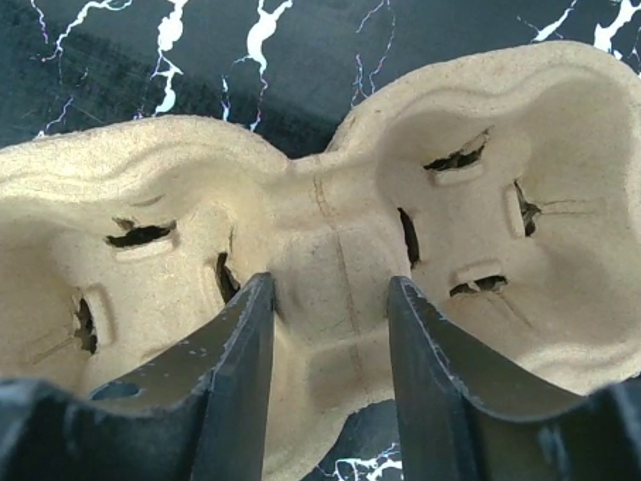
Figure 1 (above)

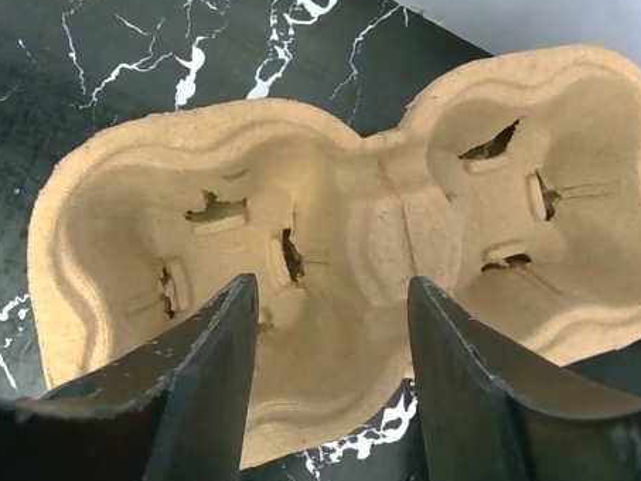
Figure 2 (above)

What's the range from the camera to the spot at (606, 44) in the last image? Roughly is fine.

250 mm

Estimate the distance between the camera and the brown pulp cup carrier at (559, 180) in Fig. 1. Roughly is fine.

175 mm

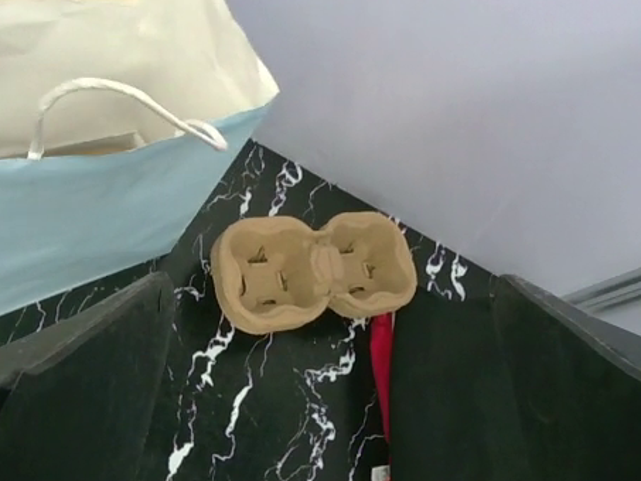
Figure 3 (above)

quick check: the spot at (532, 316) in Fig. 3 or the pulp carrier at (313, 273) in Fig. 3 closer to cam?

the spot at (532, 316) in Fig. 3

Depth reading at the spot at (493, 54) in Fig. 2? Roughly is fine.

303 mm

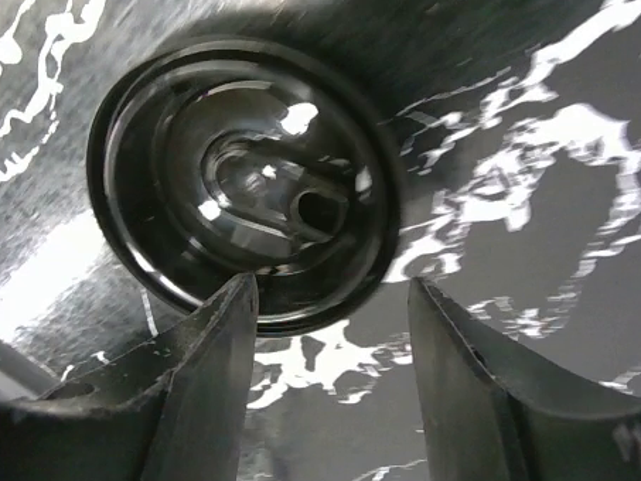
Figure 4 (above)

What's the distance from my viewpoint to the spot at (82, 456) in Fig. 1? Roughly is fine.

45 mm

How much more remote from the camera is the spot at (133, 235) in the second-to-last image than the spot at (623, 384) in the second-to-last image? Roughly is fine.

347 mm

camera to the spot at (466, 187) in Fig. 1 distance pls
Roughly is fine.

181 mm

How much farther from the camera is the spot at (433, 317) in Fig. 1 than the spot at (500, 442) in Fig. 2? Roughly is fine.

44 mm

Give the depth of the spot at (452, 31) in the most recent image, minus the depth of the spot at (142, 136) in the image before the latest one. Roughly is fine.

-380 mm

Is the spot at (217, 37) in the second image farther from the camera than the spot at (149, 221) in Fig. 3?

no

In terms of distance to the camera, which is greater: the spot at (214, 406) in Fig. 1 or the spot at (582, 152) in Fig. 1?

the spot at (582, 152) in Fig. 1

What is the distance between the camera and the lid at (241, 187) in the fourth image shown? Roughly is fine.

171 mm

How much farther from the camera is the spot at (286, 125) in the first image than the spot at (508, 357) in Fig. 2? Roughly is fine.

127 mm

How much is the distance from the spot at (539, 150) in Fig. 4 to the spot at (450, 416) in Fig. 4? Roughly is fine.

96 mm

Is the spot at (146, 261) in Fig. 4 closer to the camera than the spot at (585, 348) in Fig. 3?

no

